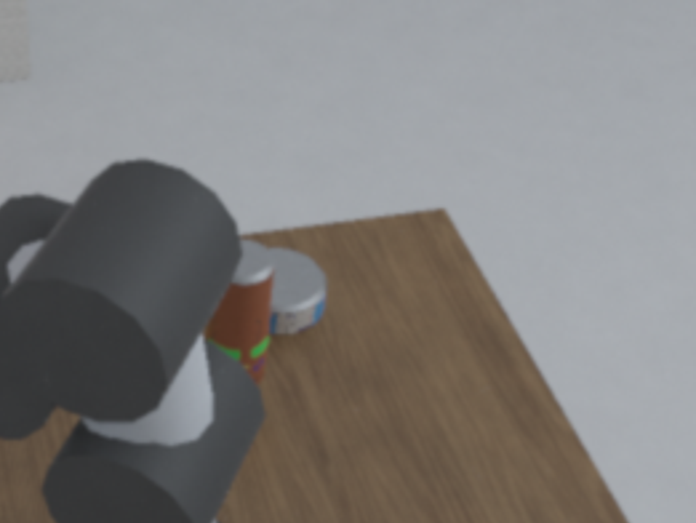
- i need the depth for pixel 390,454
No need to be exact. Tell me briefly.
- The camera is 115 centimeters from pixel 390,454.
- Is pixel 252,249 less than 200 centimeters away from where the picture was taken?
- Yes.
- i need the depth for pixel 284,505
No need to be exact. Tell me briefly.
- Estimated at 110 centimeters.
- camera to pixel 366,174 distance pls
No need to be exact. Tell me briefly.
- Close to 243 centimeters.
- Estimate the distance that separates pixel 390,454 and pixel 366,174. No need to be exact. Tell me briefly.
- It's about 131 centimeters.
